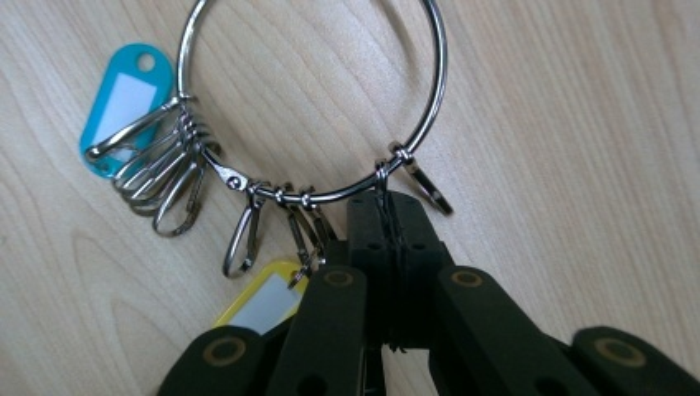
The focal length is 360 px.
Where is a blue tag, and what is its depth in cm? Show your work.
Position in the image: (137, 83)
Edges: (103, 175), (151, 46)
Size in pixels = sqrt((151 - 103)^2 + (175 - 46)^2) = 138 px
Actual size ≈ 4.6 cm
Distance = focal length * actual size / size in pixels = 360 * 4.6 / 138 = 12.0 cm
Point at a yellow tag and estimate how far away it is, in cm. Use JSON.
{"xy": [266, 304], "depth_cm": 13.1}
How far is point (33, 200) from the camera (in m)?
0.127
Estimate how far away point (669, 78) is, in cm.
12.8
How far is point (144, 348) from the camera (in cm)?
13.4
